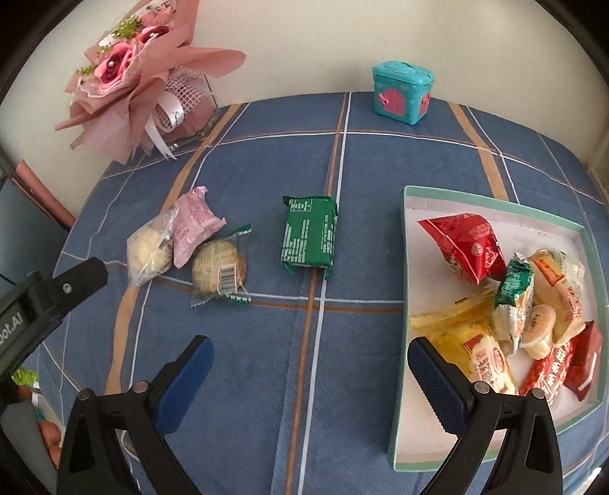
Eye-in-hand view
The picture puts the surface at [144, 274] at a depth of 18.9 cm.
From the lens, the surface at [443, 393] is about 6.7 cm away.
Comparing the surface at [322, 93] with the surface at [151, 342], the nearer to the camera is the surface at [151, 342].
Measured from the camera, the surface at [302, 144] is 27.9 cm away.
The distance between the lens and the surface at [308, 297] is 19.6 cm.
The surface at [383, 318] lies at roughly 17.9 cm from the camera.
